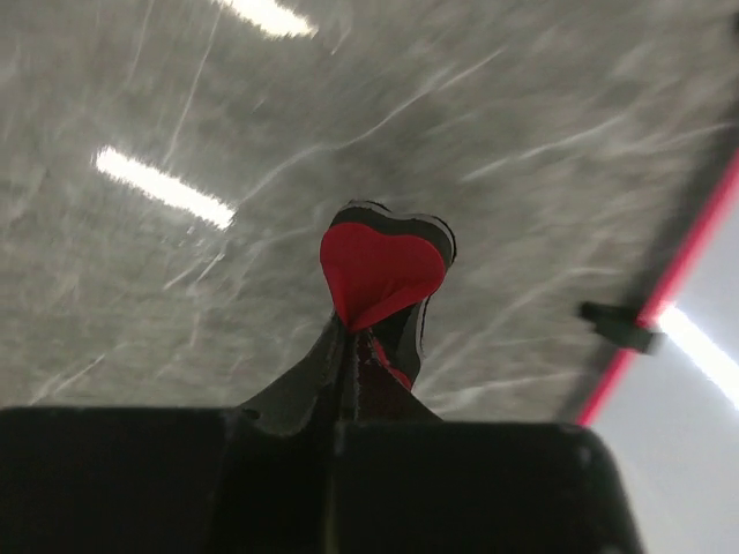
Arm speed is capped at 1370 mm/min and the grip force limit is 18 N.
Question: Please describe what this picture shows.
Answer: A dark gripper reaches in from the bottom towards a red and black object above a shiny grey marbled surface, with a red-edged white panel on the right.

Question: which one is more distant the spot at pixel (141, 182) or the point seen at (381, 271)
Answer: The spot at pixel (141, 182).

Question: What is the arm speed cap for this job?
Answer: 1370 mm/min

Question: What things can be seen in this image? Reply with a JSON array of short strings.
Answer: ["red heart-shaped piece", "dark object with a pale edge", "grey marbled surface", "dark gripper", "white panel with a red edge", "small black clip-like part", "light reflections"]

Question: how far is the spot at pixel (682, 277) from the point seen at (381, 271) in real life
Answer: About 180 millimetres.

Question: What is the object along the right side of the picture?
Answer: It is a white panel with a red edge and a small black clip-like part on it.

